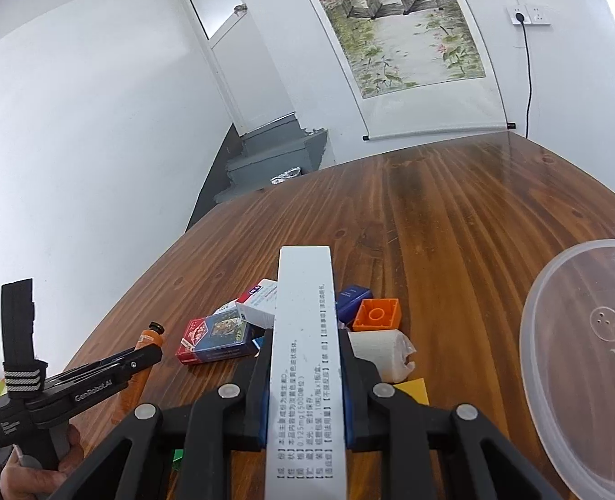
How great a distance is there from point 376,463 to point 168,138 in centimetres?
196.7

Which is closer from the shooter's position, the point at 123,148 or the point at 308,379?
the point at 308,379

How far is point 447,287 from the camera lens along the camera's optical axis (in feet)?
0.753

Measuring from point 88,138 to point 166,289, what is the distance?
1434 millimetres

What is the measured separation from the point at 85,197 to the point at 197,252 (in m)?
1.230

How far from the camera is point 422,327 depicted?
0.205 m

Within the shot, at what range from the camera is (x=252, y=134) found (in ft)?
6.488

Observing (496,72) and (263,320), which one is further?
(496,72)

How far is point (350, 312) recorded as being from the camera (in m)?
0.225

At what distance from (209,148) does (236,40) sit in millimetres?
844

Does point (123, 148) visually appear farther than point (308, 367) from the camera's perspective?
Yes

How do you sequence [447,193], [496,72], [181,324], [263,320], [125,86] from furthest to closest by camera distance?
[125,86] → [496,72] → [447,193] → [181,324] → [263,320]

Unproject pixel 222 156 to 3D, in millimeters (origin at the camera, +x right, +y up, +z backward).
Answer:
(-635, 711, -1970)

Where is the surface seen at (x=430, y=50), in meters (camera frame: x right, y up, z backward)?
(0.514, 0.845, -0.869)

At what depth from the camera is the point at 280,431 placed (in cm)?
7.3

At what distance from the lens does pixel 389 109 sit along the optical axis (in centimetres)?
118.4

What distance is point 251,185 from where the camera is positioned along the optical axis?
186.5cm

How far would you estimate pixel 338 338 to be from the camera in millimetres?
102

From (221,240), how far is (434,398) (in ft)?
1.669

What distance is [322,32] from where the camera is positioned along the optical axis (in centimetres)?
110.8

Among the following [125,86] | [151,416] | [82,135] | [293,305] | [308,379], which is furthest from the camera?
[125,86]

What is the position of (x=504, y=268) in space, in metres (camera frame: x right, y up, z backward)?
(0.185, -0.015, -0.214)

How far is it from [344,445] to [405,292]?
194mm
